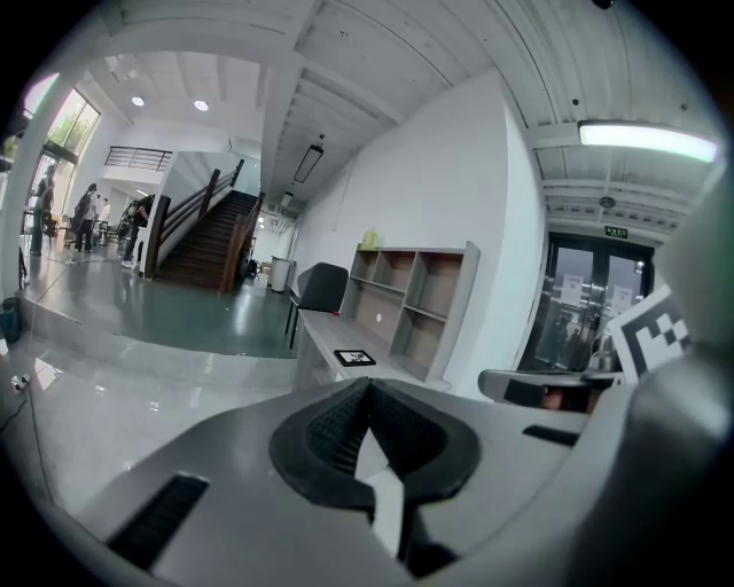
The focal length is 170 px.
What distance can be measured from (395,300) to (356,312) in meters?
0.444

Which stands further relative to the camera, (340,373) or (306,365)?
(306,365)

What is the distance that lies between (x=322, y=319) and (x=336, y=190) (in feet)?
7.218

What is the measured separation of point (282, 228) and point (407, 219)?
415.1 cm

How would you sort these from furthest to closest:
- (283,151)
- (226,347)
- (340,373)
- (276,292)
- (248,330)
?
(276,292) → (283,151) → (248,330) → (226,347) → (340,373)

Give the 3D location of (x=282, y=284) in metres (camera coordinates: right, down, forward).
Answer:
(-1.854, -0.186, 3.643)

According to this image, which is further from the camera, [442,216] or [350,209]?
[350,209]

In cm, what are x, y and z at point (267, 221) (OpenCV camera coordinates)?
(-255.0, -186.2, 397.1)

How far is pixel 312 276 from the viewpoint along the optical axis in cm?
130.3

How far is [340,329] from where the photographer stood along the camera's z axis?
41.66 inches

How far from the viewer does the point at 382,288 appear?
1.181 metres

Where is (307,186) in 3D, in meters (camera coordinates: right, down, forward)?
(-1.309, -2.424, 3.447)

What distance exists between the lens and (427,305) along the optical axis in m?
0.871

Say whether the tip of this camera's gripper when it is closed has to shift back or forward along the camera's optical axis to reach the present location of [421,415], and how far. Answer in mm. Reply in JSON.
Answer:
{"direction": "back", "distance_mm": 45}

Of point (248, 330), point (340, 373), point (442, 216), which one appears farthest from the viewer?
point (248, 330)

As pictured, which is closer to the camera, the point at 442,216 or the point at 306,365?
the point at 442,216

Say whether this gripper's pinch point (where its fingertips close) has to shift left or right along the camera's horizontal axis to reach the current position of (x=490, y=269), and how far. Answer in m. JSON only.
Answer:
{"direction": "right", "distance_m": 0.513}

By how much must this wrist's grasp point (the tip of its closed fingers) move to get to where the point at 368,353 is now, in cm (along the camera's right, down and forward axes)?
(0.6, 23.9, 69.8)

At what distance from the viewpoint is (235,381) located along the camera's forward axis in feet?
3.537

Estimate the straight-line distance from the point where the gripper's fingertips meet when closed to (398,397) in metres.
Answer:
0.029

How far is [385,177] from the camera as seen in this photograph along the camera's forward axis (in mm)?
1401

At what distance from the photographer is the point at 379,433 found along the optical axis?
3.77 inches

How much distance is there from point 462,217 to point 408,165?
2.469 feet

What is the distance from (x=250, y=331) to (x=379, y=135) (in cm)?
269.6

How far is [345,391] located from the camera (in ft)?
0.292

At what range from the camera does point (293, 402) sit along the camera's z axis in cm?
7.0

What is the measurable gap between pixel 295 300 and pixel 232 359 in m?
0.691
